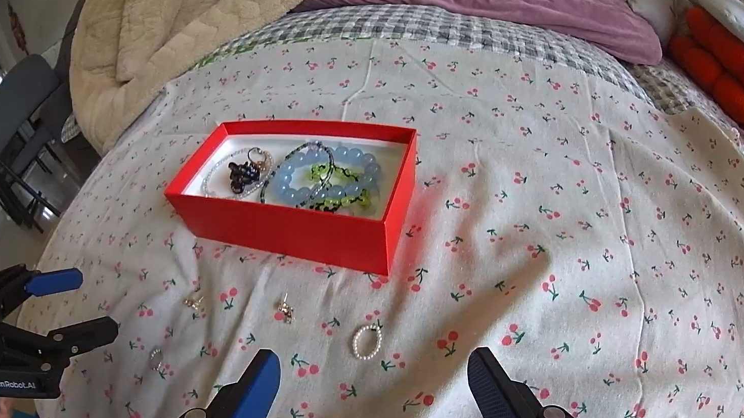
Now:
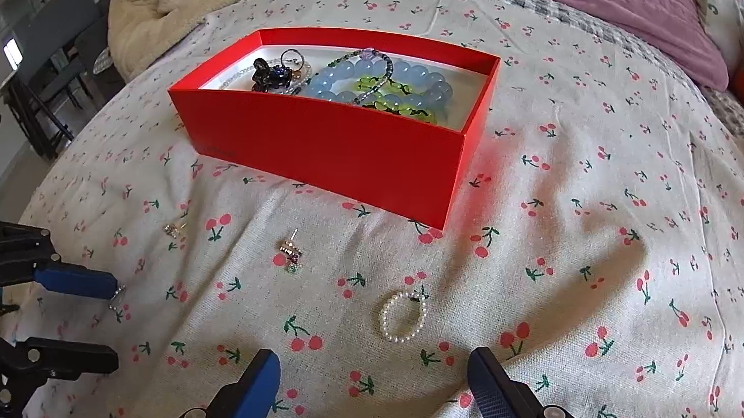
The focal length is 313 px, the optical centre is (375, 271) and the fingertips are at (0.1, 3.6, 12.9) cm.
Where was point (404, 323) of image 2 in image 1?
[369, 346]
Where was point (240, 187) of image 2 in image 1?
[239, 265]
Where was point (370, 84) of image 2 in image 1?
[320, 172]
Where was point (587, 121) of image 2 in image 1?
[504, 151]
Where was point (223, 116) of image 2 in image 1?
[214, 214]
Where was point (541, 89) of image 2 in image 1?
[463, 130]
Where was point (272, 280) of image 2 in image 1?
[277, 331]
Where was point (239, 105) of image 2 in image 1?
[226, 209]
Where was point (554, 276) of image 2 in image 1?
[472, 295]
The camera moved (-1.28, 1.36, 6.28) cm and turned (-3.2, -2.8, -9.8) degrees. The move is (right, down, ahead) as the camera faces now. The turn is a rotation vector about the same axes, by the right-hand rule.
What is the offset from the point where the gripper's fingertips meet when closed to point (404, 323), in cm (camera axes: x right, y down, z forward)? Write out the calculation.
In image 1: (369, 346)
Lens distortion: small
Corrected for the turn = (369, 346) rotated by (3.2, 2.8, 9.8) degrees = (373, 327)
Parallax in x = 373 - 404 = -31 px
Pixels from centre = 373 - 375 = -2 px
Depth = (focal length × move right - pixels from centre × move ahead) / parallax = (313 × (-1.28) - (-2) × 6.28) / (-31) = (-400.64 - (-12.56)) / (-31) = -388.08 / (-31) = 12.5 cm
Right of the camera = (x - centre x) × depth / focal length = (404 - 375) × 12.5 / 313 = 1.2 cm
Down from the camera = (y - centre y) × depth / focal length = (323 - 271) × 12.5 / 313 = 2.1 cm
From the fingertips = (right, down, depth) - fingertips = (1.2, 2.1, 12.5) - (0.1, 3.6, 12.9) = (1.1, -1.5, -0.4) cm
Between the fingers? maybe
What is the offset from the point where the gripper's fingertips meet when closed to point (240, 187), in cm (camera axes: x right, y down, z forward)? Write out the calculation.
In image 1: (239, 265)
Lens distortion: too large to triangulate
Depth by eye ≈ 16.0 cm
Right of the camera ≈ -7.6 cm
Down from the camera ≈ -4.8 cm
From the fingertips = (right, down, depth) - fingertips = (-7.6, -4.8, 16.0) - (0.1, 3.6, 12.9) = (-7.7, -8.4, 3.1) cm
Between the fingers? no
